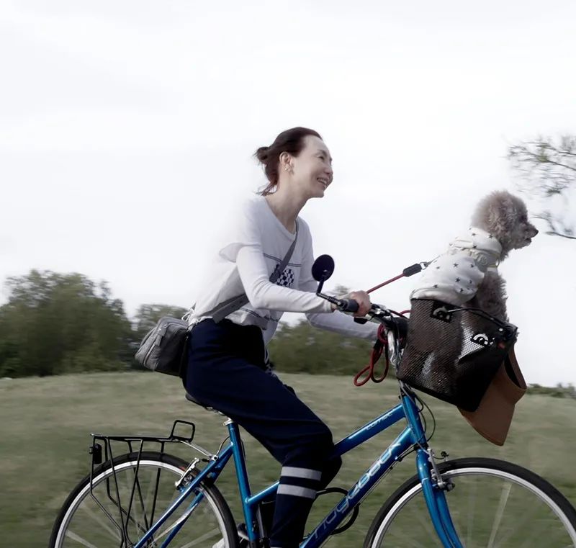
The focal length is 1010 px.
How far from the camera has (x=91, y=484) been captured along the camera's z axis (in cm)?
418

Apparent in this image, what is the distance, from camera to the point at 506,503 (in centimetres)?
360

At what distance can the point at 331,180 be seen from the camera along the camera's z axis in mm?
3943

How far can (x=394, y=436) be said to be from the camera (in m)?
7.74

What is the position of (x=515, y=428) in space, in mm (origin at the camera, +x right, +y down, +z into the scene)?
(1836, 1246, 8164)

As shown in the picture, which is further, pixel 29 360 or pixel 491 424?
pixel 29 360

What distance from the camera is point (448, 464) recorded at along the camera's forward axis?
359cm

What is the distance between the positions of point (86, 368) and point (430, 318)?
1042cm

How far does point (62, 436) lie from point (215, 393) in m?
4.24

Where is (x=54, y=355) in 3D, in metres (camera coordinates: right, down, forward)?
(-3.29, 1.14, 14.20)

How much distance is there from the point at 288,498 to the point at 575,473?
13.0ft

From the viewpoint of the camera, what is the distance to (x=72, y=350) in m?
14.0

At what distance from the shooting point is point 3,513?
19.7ft

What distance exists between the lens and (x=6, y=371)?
13.8 meters

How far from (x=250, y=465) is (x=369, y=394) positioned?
263 cm

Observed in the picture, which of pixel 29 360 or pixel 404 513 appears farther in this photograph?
pixel 29 360

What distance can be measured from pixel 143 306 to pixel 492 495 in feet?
31.5

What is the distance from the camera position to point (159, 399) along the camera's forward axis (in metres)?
9.09

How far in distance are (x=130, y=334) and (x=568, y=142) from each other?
7173 mm

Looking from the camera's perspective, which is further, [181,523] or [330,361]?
[330,361]

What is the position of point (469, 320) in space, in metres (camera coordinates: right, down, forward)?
(0.62, 0.16, 3.46)
